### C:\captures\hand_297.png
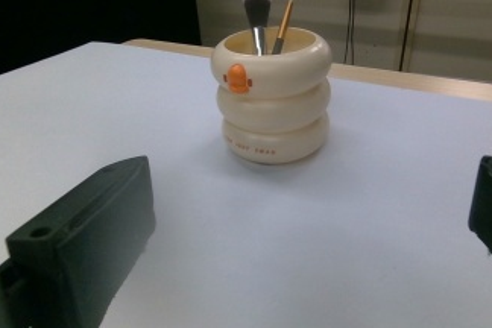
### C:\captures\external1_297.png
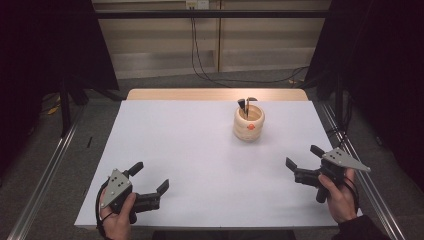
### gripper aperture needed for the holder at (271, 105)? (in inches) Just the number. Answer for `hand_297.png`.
3.7

